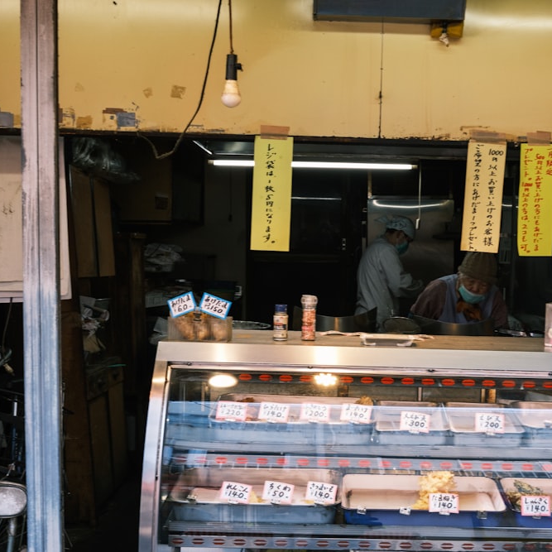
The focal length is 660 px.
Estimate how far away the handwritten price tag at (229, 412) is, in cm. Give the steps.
Edges: (215, 410), (247, 412)
Physical span ≈ 15.2 cm
Span in pixels = √((247 - 215)² + (412 - 410)²) = 32 px
Depth = focal length · physical span / span in pixels = 660 · 15.2 / 32 = 313.5 cm
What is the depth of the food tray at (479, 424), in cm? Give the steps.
Edges: (448, 425), (522, 427)
Physical span ≈ 35.9 cm
Span in pixels = √((522 - 448)² + (427 - 425)²) = 74 px
Depth = focal length · physical span / span in pixels = 660 · 35.9 / 74 = 320.2 cm
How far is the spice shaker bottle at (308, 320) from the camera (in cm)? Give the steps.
Edges: (309, 294), (309, 341)
Physical span ≈ 24.4 cm
Span in pixels = 341 - 294 = 47 px
Depth = focal length · physical span / span in pixels = 660 · 24.4 / 47 = 342.6 cm
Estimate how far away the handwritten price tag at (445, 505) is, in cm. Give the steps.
Edges: (428, 503), (458, 503)
Physical span ≈ 14.3 cm
Span in pixels = 458 - 428 = 30 px
Depth = focal length · physical span / span in pixels = 660 · 14.3 / 30 = 314.6 cm
